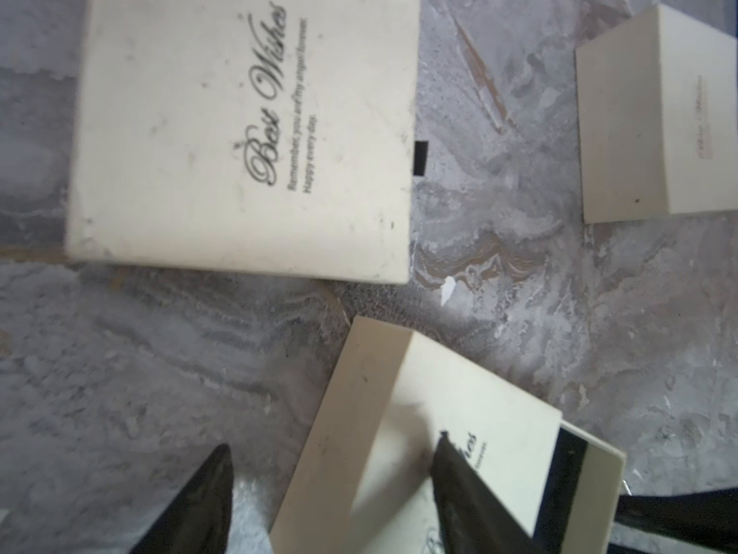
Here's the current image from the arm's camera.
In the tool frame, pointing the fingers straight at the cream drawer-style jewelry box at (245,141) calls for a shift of 0.8 inches left and 3.1 inches up.
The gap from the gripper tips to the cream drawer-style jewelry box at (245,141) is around 3.3 inches.
